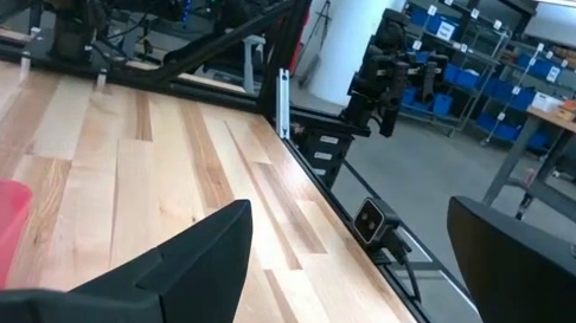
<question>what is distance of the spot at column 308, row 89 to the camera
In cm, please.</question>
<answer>390.9 centimeters</answer>
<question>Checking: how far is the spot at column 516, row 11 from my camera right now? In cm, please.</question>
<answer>433.8 centimeters</answer>
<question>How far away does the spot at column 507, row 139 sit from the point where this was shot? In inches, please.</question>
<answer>177.4 inches</answer>
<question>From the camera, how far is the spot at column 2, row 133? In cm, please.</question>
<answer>41.7 centimeters</answer>
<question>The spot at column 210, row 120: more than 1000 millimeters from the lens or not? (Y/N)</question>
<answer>N</answer>
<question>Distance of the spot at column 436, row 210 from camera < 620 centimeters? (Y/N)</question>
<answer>Y</answer>
